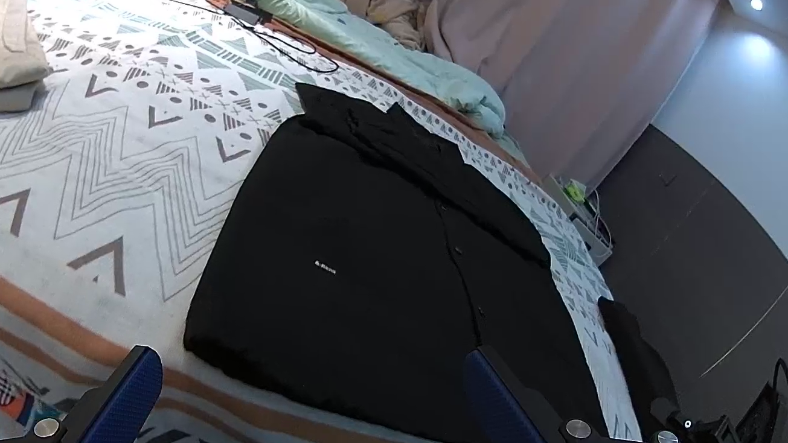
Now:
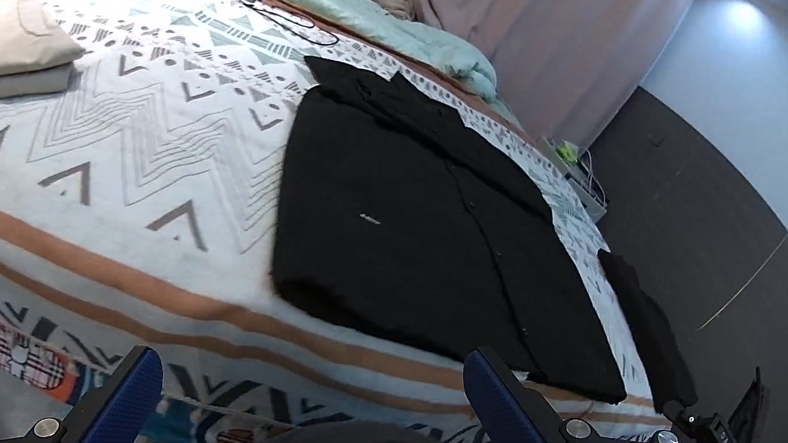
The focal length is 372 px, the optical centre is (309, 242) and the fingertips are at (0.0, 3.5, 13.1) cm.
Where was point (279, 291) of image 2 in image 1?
[189, 348]
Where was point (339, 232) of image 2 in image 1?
[278, 283]
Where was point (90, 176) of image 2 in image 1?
[27, 205]
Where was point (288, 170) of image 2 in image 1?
[236, 210]
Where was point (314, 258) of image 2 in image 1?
[236, 314]
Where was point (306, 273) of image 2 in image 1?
[214, 334]
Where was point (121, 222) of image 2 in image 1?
[45, 257]
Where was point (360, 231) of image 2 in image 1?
[307, 282]
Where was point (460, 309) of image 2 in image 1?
[419, 376]
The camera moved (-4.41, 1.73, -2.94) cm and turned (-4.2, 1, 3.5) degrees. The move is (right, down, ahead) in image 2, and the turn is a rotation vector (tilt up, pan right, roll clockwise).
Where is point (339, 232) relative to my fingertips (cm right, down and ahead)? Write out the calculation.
Same point in image 1: (278, 283)
Lens distortion: small
With the camera's turn undone = (278, 283) rotated by (4.2, -1, -3.5) degrees = (273, 258)
Shift in x = 273 - 339 = -66 px
Pixels from centre = 273 - 309 = -36 px
Depth = (focal length * move right - pixels from centre * move ahead) / shift = (372 * (-4.41) - (-36) * (-2.94)) / (-66) = (-1640.52 - 105.84) / (-66) = -1746.36 / (-66) = 26.5 cm
Right of the camera = (x - centre x) * depth / focal length = (339 - 309) * 26.5 / 372 = 2.1 cm
Down from the camera = (y - centre y) * depth / focal length = (232 - 242) * 26.5 / 372 = -0.7 cm
Offset = (right, down, depth) - fingertips = (2.1, -0.7, 26.5) - (0.0, 3.5, 13.1) = (2.1, -4.2, 13.4) cm
Between the fingers? no
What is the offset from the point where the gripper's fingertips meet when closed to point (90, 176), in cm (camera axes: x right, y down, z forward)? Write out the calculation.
Same point in image 1: (27, 205)
Lens distortion: too large to triangulate
Depth by eye ~ 21.8 cm
Right of the camera ~ -14.9 cm
Down from the camera ~ -4.5 cm
Offset = (right, down, depth) - fingertips = (-14.9, -4.5, 21.8) - (0.0, 3.5, 13.1) = (-14.9, -8.0, 8.7) cm
Between the fingers? no
